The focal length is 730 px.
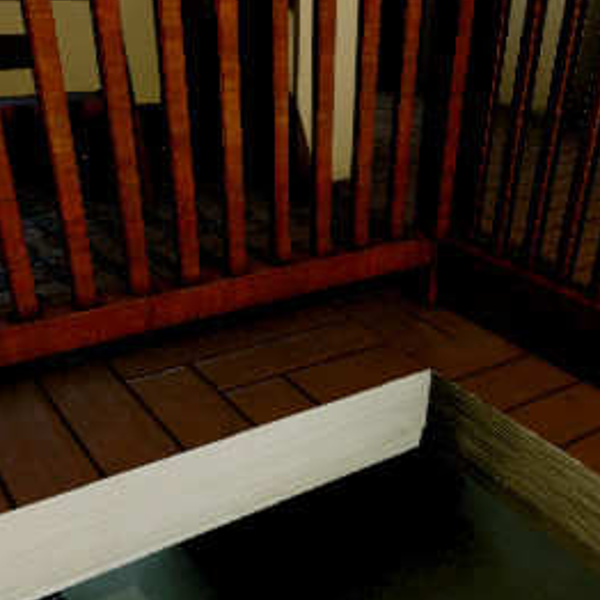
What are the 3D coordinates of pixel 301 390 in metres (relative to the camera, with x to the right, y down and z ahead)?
(0.01, 0.19, 1.47)

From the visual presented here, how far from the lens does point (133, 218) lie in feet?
4.54

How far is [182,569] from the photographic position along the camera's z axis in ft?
16.4

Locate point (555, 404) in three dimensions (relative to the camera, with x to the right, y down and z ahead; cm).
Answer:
(51, 21, 142)

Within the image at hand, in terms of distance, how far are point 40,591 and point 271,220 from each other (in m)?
0.83

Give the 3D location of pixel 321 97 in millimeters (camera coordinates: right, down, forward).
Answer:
(49, -377, 1511)

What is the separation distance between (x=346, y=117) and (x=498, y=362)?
4.92ft

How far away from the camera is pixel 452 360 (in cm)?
159

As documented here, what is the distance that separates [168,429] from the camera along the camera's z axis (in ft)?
4.38

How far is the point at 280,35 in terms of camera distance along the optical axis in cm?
142

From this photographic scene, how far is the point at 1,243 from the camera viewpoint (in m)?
1.28

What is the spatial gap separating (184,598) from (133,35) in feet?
11.3

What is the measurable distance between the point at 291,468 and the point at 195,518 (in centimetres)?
21

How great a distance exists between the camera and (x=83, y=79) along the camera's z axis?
3031mm

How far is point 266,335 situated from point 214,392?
272mm

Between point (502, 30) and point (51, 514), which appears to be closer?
point (51, 514)

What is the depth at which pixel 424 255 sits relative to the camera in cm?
179

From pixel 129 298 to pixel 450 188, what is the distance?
2.57 ft

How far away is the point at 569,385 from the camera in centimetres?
149
